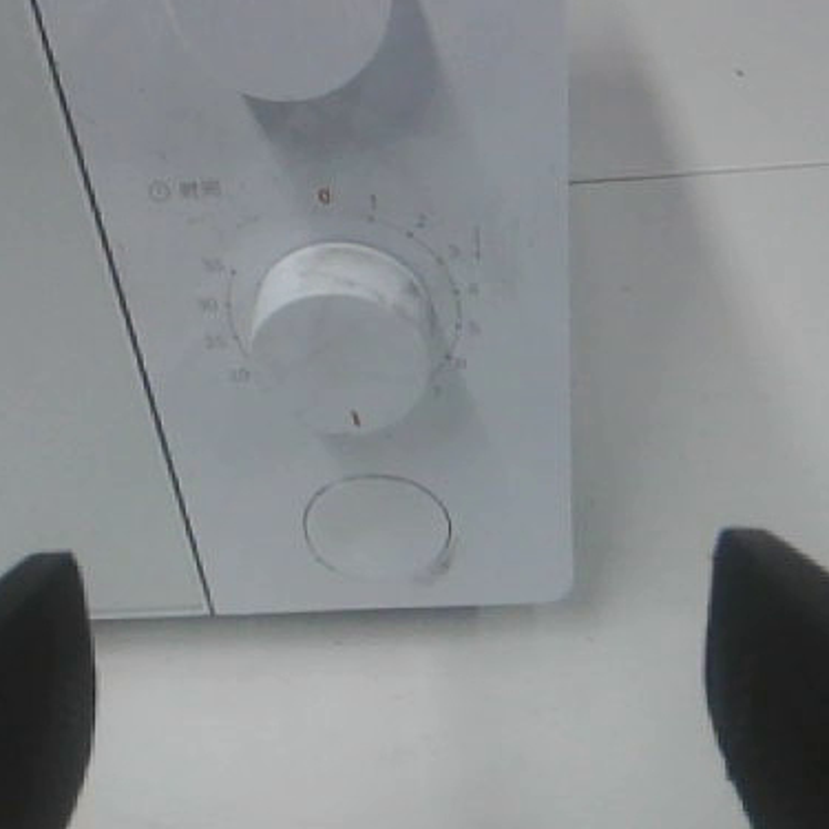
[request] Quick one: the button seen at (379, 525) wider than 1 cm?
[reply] Yes.
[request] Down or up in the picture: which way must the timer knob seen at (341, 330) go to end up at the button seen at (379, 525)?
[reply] Down.
